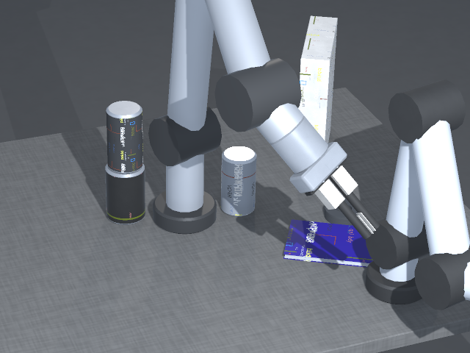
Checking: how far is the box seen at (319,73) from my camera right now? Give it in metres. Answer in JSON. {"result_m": 2.68}
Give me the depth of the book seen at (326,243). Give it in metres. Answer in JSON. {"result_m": 2.57}
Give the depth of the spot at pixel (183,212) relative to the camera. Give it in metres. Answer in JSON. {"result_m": 2.60}
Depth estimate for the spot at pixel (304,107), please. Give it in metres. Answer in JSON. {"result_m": 2.72}
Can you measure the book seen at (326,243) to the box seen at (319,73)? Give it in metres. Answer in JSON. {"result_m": 0.34}
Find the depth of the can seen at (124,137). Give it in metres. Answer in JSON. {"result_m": 2.53}
